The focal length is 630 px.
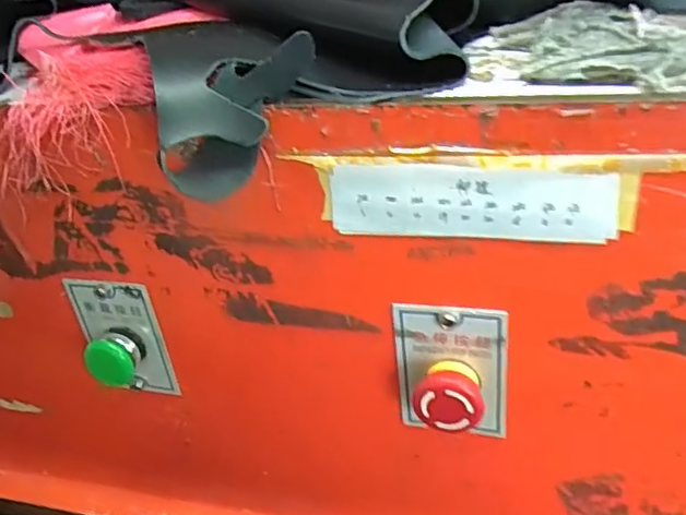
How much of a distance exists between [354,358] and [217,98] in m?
0.167

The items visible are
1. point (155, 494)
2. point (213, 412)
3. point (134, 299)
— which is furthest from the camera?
point (155, 494)

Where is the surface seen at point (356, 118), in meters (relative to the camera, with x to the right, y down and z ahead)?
(0.006, -0.064, 0.290)

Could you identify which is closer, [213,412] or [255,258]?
[255,258]

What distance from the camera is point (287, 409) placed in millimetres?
437

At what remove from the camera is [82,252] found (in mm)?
390

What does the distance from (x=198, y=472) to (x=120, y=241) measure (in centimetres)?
20.3

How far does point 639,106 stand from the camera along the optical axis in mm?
256

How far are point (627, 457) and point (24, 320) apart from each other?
32.01 inches

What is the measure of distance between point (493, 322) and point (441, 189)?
0.080 meters

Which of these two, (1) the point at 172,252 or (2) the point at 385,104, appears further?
(1) the point at 172,252

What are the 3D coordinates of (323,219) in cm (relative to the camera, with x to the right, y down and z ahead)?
(-1.0, -1.9, 32.4)

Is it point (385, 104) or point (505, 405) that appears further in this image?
point (505, 405)

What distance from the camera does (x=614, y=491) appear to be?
14.53 inches

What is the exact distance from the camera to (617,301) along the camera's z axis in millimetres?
305

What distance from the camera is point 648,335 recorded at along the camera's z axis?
0.309 meters

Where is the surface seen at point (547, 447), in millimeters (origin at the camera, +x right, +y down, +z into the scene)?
(119, 111, 369)

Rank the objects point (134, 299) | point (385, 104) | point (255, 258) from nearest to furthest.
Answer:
point (385, 104) → point (255, 258) → point (134, 299)

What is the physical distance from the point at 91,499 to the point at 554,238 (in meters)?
0.420

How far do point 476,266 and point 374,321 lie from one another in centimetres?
6.9

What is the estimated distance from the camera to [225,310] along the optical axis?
1.247ft

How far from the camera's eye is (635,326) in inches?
12.18

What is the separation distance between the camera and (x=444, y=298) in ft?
1.090
